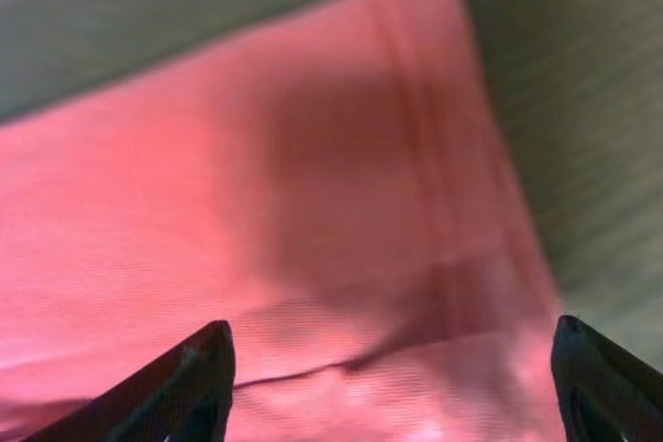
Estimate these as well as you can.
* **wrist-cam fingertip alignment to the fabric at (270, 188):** left 3 cm, up 2 cm
